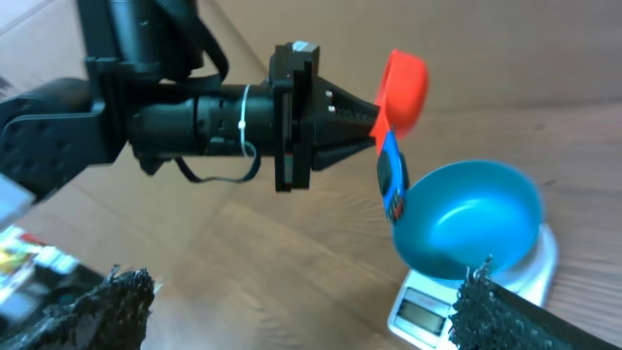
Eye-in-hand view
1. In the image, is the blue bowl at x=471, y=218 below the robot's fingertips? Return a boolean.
False.
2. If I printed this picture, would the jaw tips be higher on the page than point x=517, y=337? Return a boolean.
True.
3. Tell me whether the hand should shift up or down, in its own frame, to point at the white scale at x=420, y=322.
Go down.
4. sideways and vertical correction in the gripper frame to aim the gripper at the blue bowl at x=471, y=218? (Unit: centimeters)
Move 21.7 centimeters to the right and 15.8 centimeters down.
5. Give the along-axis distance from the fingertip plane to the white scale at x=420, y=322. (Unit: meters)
About 0.213 meters.
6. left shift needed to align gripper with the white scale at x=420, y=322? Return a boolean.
false
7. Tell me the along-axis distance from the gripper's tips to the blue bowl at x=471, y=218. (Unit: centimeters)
About 28.8 centimeters, forward only.
